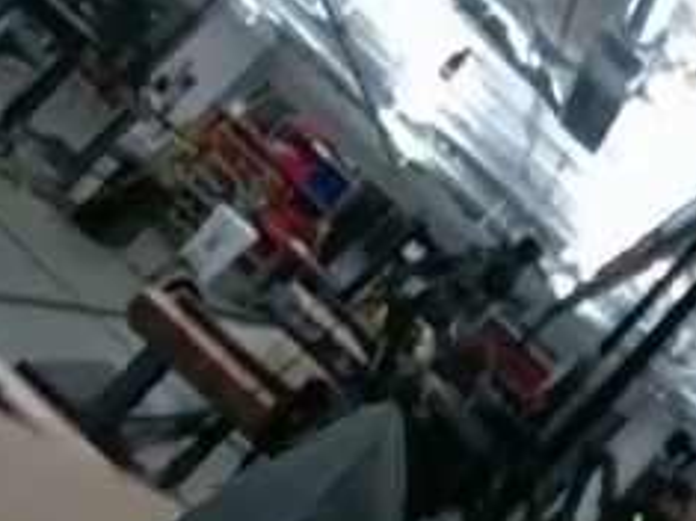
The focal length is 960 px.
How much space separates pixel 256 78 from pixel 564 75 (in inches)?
64.99

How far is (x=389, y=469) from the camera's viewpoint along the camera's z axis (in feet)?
0.32

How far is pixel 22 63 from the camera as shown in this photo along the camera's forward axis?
5.45 meters

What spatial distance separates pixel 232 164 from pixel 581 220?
1884 millimetres

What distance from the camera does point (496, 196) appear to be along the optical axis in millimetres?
5153

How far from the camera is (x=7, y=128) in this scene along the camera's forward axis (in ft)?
17.93

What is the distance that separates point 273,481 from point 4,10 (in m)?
5.74

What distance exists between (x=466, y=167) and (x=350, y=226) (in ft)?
2.27

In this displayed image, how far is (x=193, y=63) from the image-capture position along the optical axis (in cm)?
543.3

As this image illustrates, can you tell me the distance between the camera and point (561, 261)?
496.5cm

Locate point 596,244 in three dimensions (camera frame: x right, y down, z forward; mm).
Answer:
(1319, -89, 4971)

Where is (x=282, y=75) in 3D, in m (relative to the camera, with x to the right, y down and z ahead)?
(-0.318, -0.990, 5.385)

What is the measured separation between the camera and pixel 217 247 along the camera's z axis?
17.488 ft

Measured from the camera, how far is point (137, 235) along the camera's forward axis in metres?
5.49

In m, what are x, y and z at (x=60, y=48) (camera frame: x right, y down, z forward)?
(-1.435, -1.091, 5.432)

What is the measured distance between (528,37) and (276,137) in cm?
144.6

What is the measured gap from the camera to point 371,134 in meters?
5.32

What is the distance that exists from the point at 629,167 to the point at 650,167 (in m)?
0.13
